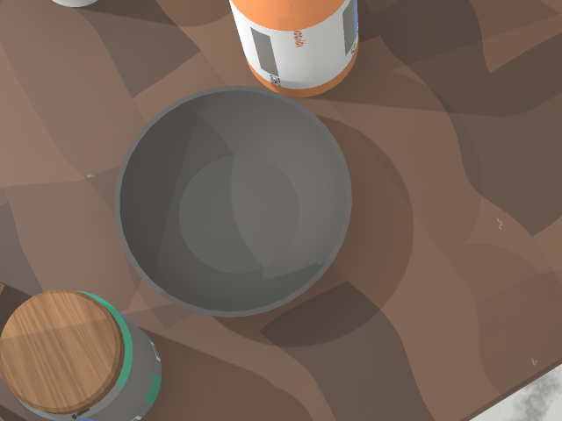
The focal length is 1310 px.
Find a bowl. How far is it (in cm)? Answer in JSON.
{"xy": [233, 201], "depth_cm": 74.5}
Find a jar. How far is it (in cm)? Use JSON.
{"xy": [78, 359], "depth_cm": 61.9}
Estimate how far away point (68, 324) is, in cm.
62.4
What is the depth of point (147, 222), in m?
0.731
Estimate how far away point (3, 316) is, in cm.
74.3
